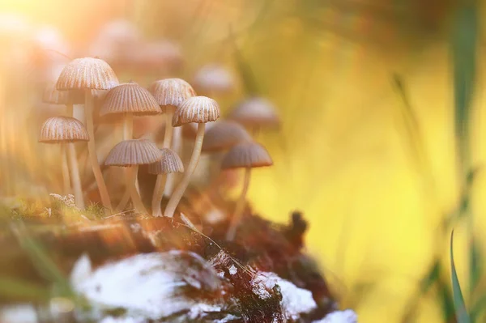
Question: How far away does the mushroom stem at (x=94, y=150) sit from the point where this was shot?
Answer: 15.5 cm

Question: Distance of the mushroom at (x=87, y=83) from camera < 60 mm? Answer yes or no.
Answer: no

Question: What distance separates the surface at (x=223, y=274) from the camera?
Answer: 13.1 cm

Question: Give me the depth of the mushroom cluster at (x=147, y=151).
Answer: 14.4 cm

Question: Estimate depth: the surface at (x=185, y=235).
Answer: 13.3 cm

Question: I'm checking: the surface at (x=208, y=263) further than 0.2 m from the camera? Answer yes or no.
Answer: no

